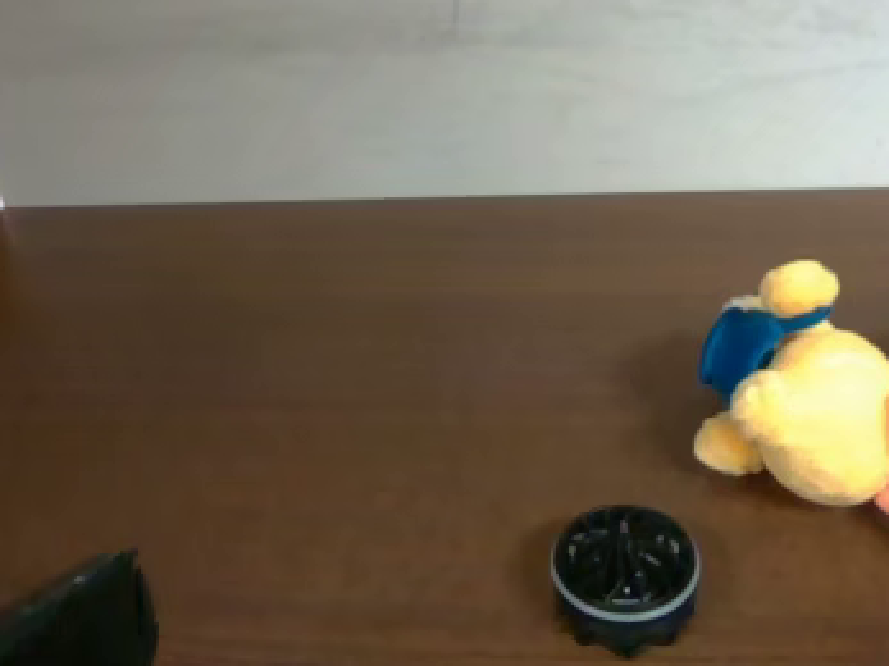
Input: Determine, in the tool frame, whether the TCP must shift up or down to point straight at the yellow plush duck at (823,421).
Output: down
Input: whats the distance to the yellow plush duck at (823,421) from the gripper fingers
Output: 23.3 centimeters
